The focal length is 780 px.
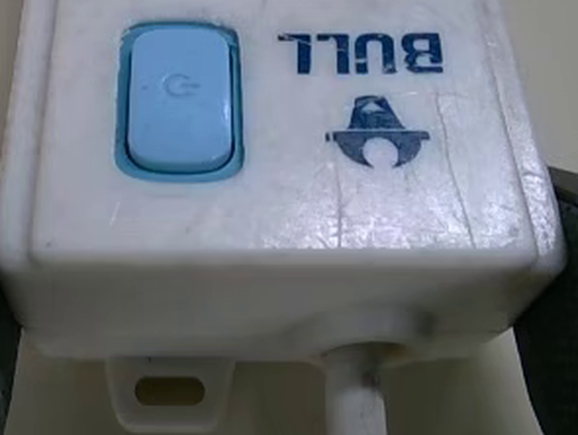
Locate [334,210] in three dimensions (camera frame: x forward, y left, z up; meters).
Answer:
(0.077, -0.004, 0.001)

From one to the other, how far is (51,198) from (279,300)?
0.025 metres

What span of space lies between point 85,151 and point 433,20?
0.137 ft

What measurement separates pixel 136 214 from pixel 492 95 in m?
0.040

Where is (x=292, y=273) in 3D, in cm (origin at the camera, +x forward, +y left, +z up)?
(7.6, 0.0, -0.5)

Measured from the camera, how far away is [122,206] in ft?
0.242

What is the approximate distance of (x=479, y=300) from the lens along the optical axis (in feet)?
0.274

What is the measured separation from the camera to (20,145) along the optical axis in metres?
0.076

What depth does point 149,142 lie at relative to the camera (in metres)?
0.077

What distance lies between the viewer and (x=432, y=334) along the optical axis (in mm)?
89

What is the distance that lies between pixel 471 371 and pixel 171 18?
58mm

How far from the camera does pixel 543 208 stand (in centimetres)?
8.0

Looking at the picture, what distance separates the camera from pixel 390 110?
0.083 m

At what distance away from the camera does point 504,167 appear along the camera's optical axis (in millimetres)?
81

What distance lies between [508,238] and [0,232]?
0.159 ft

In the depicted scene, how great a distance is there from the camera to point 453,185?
0.262 feet

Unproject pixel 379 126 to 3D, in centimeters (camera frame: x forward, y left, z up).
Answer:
(8.2, -0.9, 1.0)
